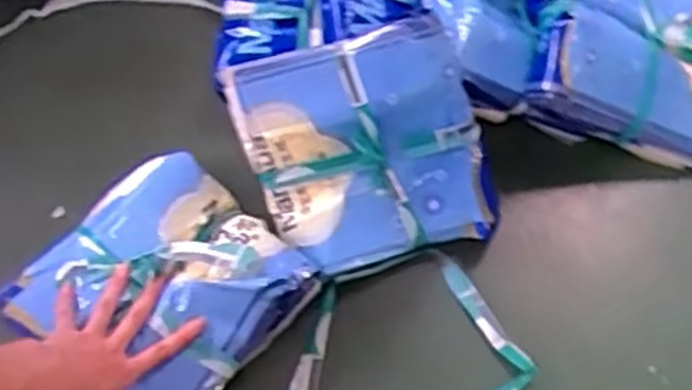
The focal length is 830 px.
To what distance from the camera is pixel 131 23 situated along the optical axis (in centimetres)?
99.0

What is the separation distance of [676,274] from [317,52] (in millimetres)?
434

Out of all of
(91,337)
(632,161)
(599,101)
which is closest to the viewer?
(91,337)

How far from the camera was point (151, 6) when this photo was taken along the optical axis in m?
0.973

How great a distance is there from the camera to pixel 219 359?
763 mm

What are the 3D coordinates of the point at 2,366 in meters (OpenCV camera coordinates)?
(-0.240, 0.121, 0.599)

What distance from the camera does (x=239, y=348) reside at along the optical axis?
0.762m

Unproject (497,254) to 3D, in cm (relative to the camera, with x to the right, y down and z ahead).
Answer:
(15.7, 6.1, 85.6)

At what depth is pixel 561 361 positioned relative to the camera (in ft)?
2.654

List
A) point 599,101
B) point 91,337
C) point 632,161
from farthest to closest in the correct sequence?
point 632,161
point 599,101
point 91,337

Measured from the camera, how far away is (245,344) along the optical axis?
0.767m

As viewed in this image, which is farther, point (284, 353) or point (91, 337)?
point (284, 353)

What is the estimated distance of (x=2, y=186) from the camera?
923mm

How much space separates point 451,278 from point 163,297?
0.917 feet

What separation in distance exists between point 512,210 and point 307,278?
0.787 ft

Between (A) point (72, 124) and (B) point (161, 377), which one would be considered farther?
(A) point (72, 124)

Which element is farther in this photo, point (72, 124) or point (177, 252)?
point (72, 124)

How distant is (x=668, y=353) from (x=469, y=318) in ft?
0.666

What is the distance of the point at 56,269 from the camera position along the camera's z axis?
0.792 meters

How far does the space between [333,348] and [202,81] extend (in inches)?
12.92

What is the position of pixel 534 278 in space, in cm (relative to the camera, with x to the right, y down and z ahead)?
(19.6, 8.7, 85.0)

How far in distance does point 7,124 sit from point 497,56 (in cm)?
55.2

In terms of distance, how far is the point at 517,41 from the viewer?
83.7 cm
